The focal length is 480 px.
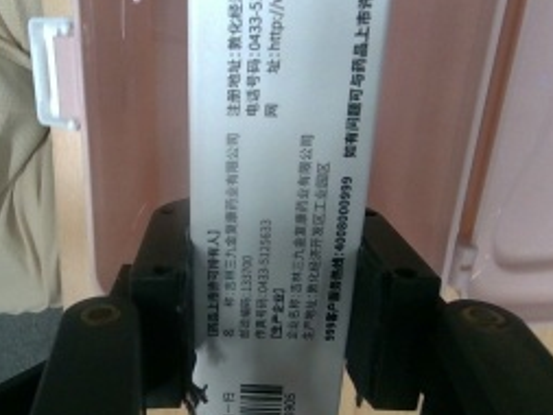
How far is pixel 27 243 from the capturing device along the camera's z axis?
36.7 centimetres

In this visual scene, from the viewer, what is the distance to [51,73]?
0.181 metres

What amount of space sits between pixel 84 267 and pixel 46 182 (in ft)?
0.266

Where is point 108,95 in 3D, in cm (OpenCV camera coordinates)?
(-7.4, -5.0, 20.2)

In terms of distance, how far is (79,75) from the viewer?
17.8cm

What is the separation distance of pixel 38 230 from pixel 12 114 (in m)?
0.094

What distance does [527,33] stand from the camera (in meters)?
0.243

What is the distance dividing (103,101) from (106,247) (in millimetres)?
67

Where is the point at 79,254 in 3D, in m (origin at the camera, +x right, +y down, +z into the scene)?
(-0.145, 0.035, 0.333)

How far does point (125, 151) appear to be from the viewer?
22.5 cm

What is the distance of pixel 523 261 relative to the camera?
0.276 meters

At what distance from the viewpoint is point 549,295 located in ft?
0.933

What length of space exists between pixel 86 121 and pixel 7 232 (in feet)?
0.757

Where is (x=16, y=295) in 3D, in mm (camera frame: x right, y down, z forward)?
(-228, 78, 389)

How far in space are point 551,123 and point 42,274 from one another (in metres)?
0.368

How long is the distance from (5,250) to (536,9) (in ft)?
1.258

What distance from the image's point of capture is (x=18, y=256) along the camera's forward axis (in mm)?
367

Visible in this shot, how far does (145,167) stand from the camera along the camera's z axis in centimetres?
25.2
